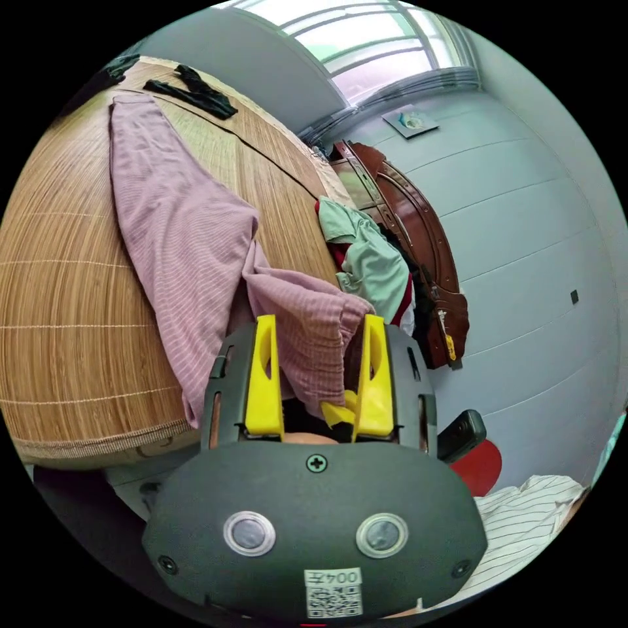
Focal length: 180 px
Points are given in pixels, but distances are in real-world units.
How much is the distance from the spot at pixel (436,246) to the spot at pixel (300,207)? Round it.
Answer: I'd say 1.26 m.
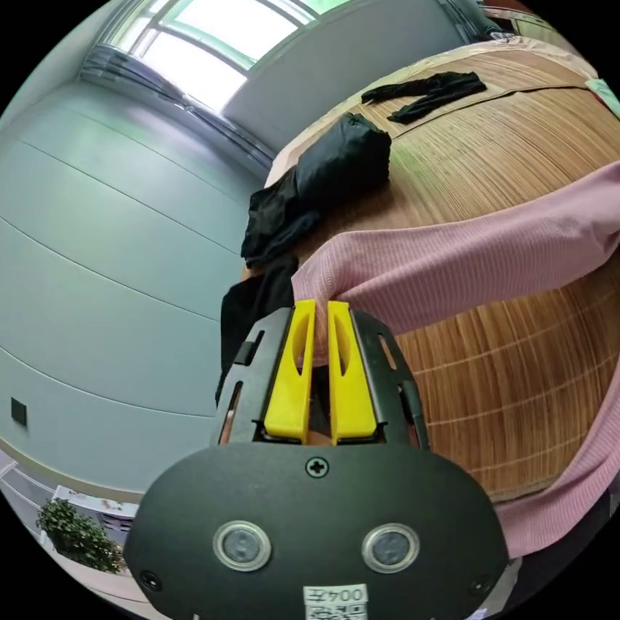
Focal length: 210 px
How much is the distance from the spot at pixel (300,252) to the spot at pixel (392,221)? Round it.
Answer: I'd say 0.27 m.
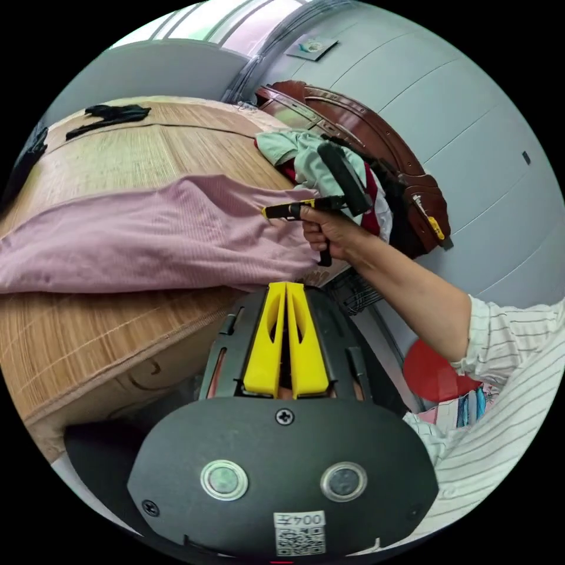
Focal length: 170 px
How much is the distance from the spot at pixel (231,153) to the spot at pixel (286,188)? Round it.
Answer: I'd say 0.25 m.
